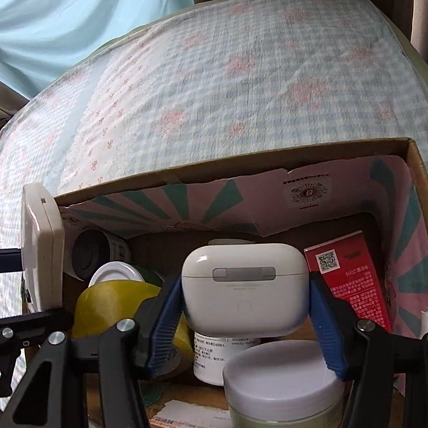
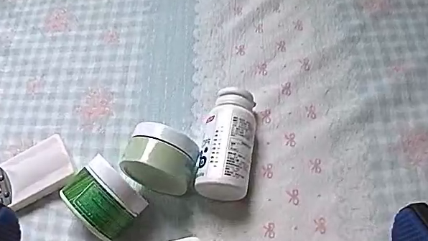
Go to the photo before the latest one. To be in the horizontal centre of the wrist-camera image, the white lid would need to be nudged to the left.
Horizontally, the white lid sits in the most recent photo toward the left.
